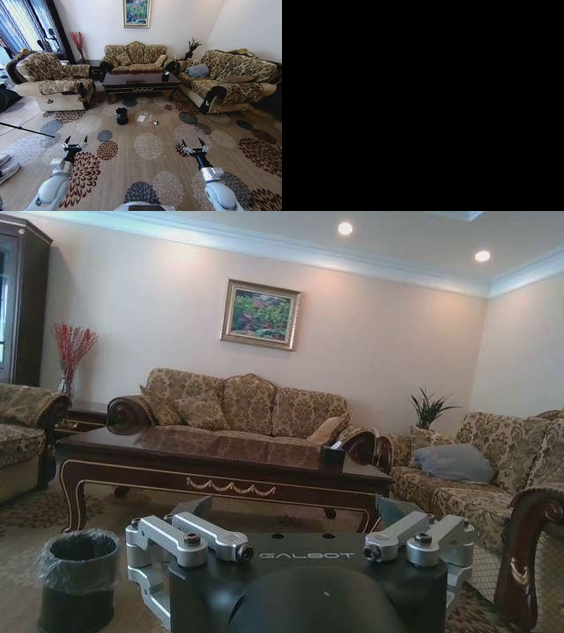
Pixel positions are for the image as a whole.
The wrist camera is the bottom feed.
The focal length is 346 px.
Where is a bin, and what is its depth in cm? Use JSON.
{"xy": [77, 581], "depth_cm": 106.6}
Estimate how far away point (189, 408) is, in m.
3.182
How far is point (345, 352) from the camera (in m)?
3.835
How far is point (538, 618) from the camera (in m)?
1.377
